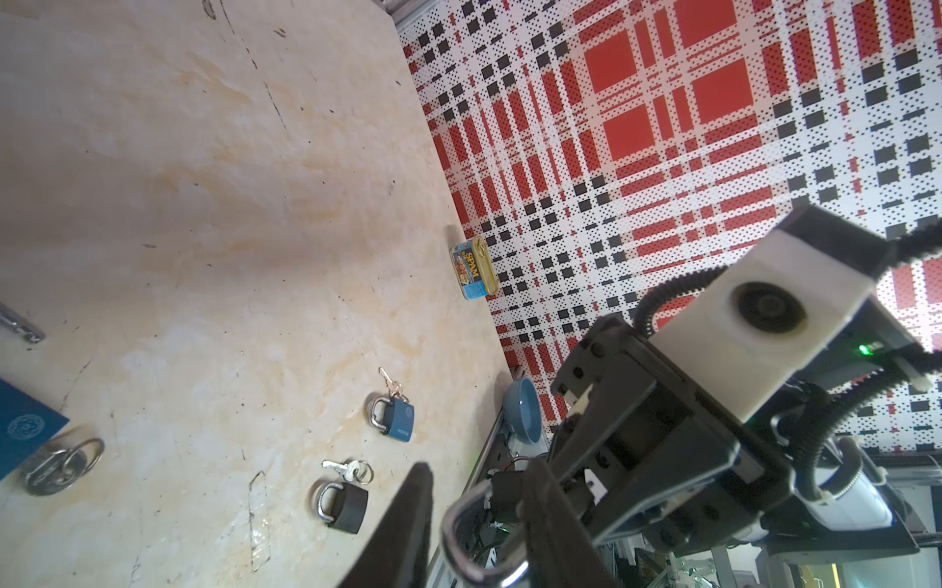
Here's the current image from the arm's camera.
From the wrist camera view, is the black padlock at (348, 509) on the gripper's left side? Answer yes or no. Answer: yes
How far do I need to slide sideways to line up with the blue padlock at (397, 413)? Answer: left 8.3 centimetres
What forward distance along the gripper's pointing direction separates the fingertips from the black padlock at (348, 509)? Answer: 11.4 centimetres
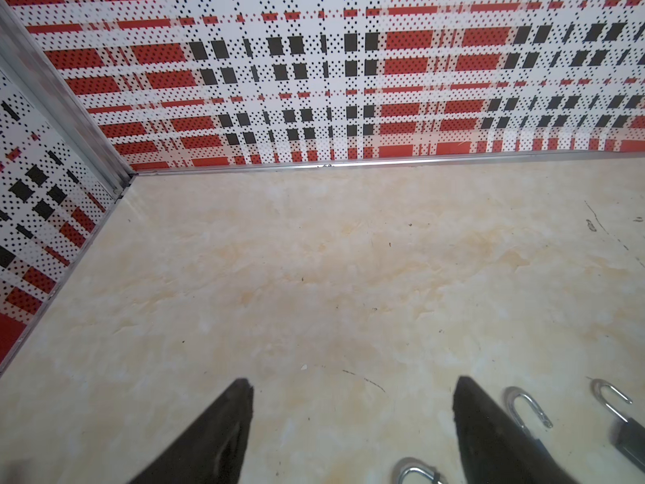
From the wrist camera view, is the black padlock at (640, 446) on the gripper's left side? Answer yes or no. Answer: no
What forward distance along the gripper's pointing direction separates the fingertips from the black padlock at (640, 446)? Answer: 7.1 centimetres
